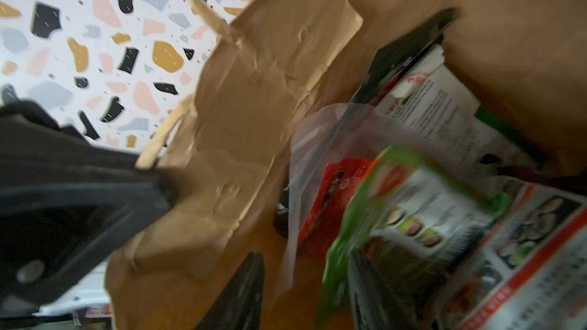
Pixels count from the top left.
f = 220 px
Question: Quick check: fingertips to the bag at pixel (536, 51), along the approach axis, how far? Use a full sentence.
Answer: The approach-axis offset between the TCP and the bag at pixel (536, 51) is 7.0 cm.

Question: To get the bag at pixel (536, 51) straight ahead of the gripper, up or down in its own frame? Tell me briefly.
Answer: Move the gripper up.

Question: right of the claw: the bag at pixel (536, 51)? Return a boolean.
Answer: true

